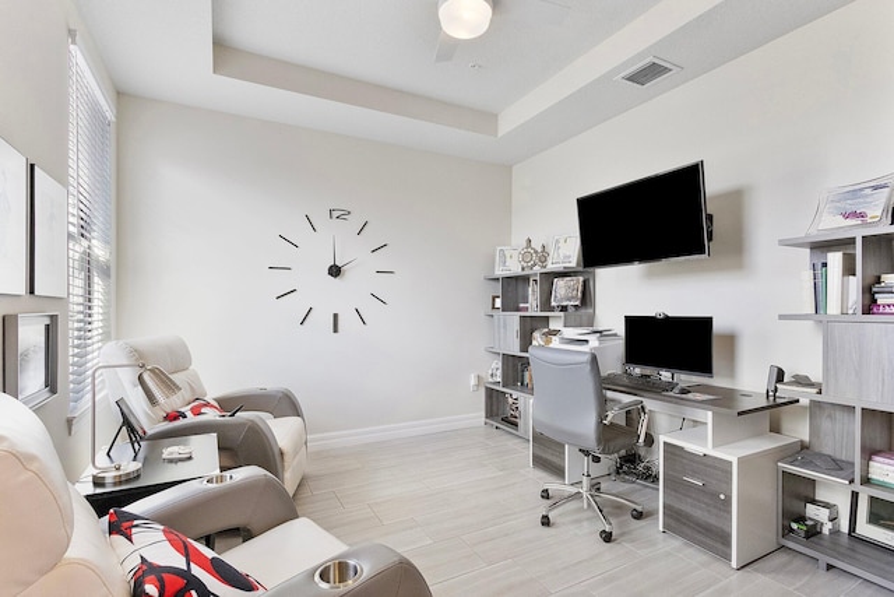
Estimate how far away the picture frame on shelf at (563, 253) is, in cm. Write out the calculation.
Opposite edges: (549, 251), (580, 251)
Actual size ≈ 26.2 cm
Apparent size = 580 - 549 = 31 px
Focal length ≈ 460 px
Distance = focal length * actual size / apparent size = 460 * 26.2 / 31 = 388.8 cm
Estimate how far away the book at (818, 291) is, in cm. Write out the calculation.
Opposite edges: (819, 262), (819, 314)
Actual size ≈ 24.8 cm
Apparent size = 314 - 262 = 52 px
Distance = focal length * actual size / apparent size = 460 * 24.8 / 52 = 219.4 cm
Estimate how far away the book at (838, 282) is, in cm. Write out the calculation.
Opposite edges: (840, 251), (840, 314)
Actual size ≈ 28.9 cm
Apparent size = 314 - 251 = 63 px
Distance = focal length * actual size / apparent size = 460 * 28.9 / 63 = 211.0 cm
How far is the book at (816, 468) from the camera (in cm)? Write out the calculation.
Opposite edges: (779, 462), (853, 481)
Actual size ≈ 36.3 cm
Apparent size = sqrt((853 - 779)^2 + (481 - 462)^2) = 76 px
Distance = focal length * actual size / apparent size = 460 * 36.3 / 76 = 219.7 cm
